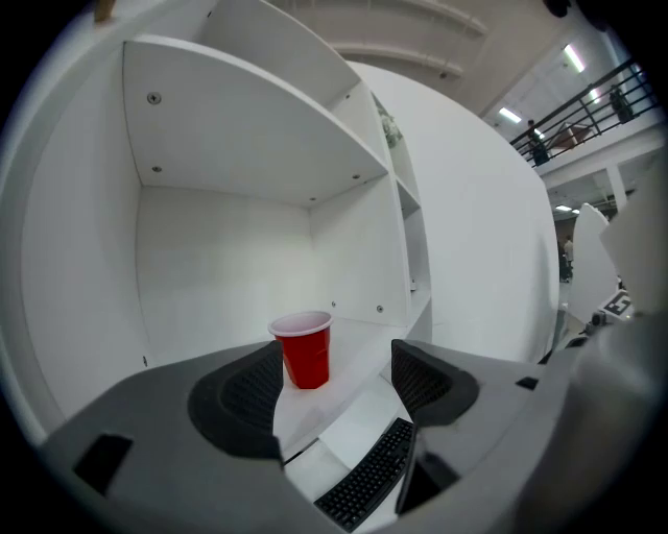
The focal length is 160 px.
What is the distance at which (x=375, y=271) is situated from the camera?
319mm

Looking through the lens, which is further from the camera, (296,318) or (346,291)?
(346,291)

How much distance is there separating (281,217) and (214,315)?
10.17 inches

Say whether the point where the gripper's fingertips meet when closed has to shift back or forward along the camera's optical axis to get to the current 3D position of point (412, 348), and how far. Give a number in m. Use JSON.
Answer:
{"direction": "back", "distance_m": 0.044}

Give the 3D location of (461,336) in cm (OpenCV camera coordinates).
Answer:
(70.1, 39.7, 69.1)

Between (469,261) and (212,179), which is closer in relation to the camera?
(212,179)

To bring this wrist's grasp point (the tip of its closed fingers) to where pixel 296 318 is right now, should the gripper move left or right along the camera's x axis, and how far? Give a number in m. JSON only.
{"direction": "left", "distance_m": 0.057}

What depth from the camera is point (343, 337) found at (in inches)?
10.93

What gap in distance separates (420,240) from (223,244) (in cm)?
56.5

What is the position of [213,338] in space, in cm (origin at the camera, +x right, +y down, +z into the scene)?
(-22.4, 13.5, 23.2)

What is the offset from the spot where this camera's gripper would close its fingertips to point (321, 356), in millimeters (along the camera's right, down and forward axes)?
(-22, 45, 45)

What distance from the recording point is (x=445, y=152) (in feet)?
2.184

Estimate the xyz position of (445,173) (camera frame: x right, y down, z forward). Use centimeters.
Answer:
(59.4, -49.6, 68.0)

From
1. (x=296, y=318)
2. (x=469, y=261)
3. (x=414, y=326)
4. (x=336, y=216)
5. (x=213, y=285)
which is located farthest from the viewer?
(x=469, y=261)

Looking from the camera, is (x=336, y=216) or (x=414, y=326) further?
(x=414, y=326)

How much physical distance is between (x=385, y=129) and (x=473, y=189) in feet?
2.104

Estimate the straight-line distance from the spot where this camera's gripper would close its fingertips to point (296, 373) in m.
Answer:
0.090

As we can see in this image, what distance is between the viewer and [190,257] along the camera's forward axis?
217 millimetres

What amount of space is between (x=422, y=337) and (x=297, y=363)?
559 mm

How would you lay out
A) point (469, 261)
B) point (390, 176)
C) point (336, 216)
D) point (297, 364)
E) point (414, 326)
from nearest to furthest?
point (297, 364) < point (390, 176) < point (336, 216) < point (414, 326) < point (469, 261)

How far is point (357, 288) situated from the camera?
0.350m

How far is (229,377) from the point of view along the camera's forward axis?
4.2 centimetres

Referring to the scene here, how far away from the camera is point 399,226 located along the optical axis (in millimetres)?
281

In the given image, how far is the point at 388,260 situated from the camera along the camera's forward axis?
297mm

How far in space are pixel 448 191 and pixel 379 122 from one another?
0.638m

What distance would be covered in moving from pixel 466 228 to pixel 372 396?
0.898 m

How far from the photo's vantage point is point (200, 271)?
0.230 m
